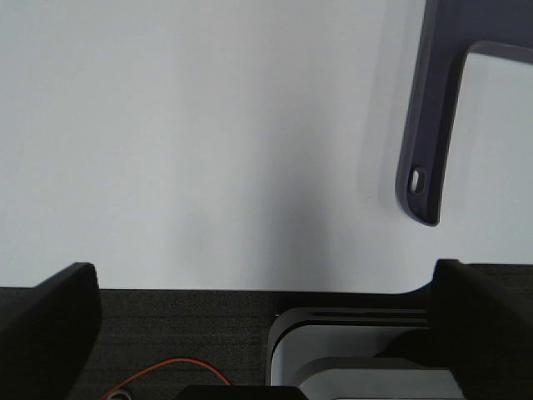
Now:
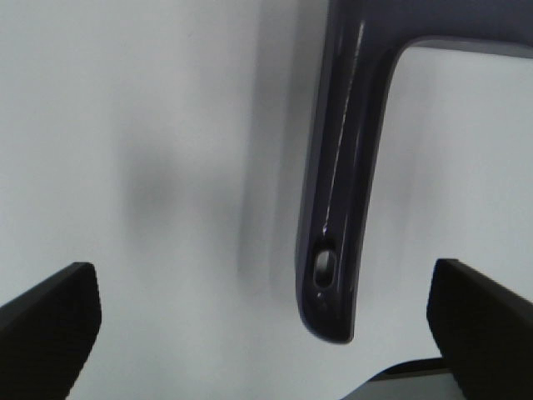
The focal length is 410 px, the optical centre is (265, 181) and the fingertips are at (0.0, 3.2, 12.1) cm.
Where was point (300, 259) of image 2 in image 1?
[403, 175]
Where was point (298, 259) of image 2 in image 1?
[401, 176]
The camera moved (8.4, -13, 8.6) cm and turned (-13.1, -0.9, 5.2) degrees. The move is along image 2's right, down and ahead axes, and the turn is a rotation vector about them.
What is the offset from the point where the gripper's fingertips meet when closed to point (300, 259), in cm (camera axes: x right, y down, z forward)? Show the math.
Match in image 1: (403, 175)
Lens distortion: small
Corrected for the turn = (403, 175) rotated by (13.1, 0.9, -5.2) degrees = (410, 66)
Shift in y = 66 - 259 = -193 px
Pixels from centre = 66 - 181 = -115 px
Depth = (focal length * move down - pixels from centre * move ahead) / shift = (410 * (-13) - (-115) * 8.6) / (-193) = (-5330 - (-989)) / (-193) = -4341 / (-193) = 22.5 cm
Right of the camera = (x - centre x) * depth / focal length = (300 - 265) * 22.5 / 410 = 1.9 cm
Down from the camera = (y - centre y) * depth / focal length = (259 - 181) * 22.5 / 410 = 4.3 cm
From the fingertips = (right, down, depth) - fingertips = (1.9, 4.3, 22.5) - (0.0, 3.2, 12.1) = (1.9, 1.1, 10.4) cm
Would closing now pinch that exact spot? no
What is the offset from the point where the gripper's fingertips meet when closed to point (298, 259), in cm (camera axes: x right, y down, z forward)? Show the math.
Match in image 1: (401, 176)
Lens distortion: small
Corrected for the turn = (401, 176) rotated by (13.1, 0.9, -5.2) degrees = (407, 67)
Shift in y = 67 - 259 = -192 px
Pixels from centre = 67 - 181 = -114 px
Depth = (focal length * move down - pixels from centre * move ahead) / shift = (410 * (-13) - (-114) * 8.6) / (-192) = (-5330 - (-980.4)) / (-192) = -4349.6 / (-192) = 22.7 cm
Right of the camera = (x - centre x) * depth / focal length = (298 - 265) * 22.7 / 410 = 1.8 cm
Down from the camera = (y - centre y) * depth / focal length = (259 - 181) * 22.7 / 410 = 4.3 cm
From the fingertips = (right, down, depth) - fingertips = (1.8, 4.3, 22.7) - (0.0, 3.2, 12.1) = (1.8, 1.1, 10.6) cm
Would closing now pinch that exact spot? no
